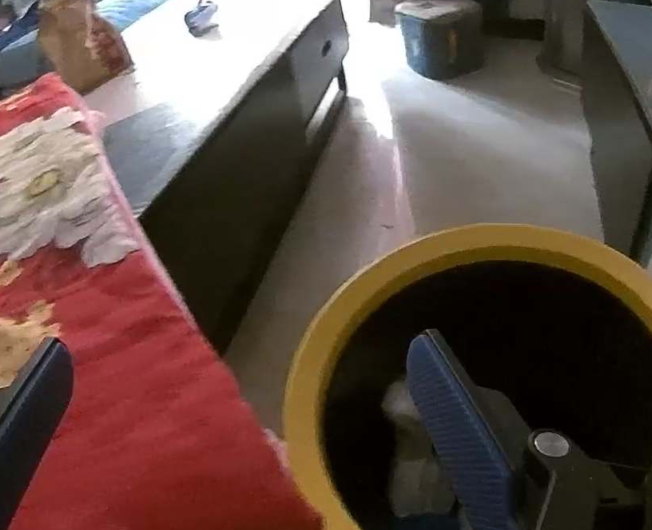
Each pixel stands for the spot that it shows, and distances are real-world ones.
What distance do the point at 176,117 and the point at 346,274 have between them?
496 millimetres

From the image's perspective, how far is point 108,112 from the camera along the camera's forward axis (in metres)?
0.879

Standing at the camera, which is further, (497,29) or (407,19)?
(497,29)

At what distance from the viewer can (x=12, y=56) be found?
163.1cm

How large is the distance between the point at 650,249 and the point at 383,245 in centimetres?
62.4

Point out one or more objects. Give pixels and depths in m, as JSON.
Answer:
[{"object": "yellow-rimmed black round bin", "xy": [498, 255], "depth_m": 0.353}, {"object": "red flowered cloth", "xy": [115, 351], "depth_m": 0.245}]

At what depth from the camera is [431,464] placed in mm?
407

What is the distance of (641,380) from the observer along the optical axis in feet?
0.951

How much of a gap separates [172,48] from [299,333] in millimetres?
773

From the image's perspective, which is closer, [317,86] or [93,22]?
[93,22]

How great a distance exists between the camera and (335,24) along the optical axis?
1397mm

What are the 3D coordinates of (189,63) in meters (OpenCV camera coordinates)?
(-0.296, -0.452, 1.010)

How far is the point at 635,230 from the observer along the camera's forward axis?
2.195 feet

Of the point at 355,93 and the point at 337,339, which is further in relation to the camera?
the point at 355,93

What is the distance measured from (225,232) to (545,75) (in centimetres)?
139.9

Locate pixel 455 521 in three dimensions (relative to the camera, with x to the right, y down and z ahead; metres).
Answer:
(0.121, 0.223, 0.380)

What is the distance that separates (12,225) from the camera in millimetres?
350

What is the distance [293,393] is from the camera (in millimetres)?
284
